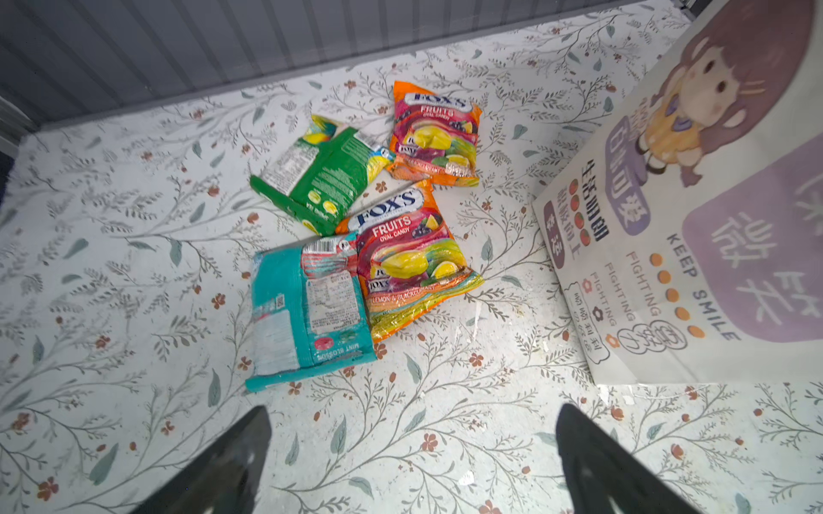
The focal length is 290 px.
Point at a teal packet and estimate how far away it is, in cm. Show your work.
Location: (310, 325)
Edges: (291, 246), (311, 376)
Apparent size = √((311 - 291)² + (376 - 246)²) = 132 px
Real size ≈ 13.0 cm
Depth = focal length × real size / apparent size = 290 × 13.0 / 132 = 28.6 cm
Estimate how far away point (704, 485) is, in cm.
26.4
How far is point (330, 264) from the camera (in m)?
0.322
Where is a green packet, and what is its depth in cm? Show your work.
Location: (318, 177)
Edges: (286, 211), (353, 128)
Apparent size = √((353 - 286)² + (211 - 128)²) = 107 px
Real size ≈ 13.5 cm
Depth = focal length × real size / apparent size = 290 × 13.5 / 107 = 36.6 cm
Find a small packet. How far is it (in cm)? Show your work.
Location: (432, 145)
Edges: (393, 130), (477, 138)
Apparent size = √((477 - 393)² + (138 - 130)²) = 84 px
Real size ≈ 11.4 cm
Depth = focal length × real size / apparent size = 290 × 11.4 / 84 = 39.4 cm
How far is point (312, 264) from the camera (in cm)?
31.4
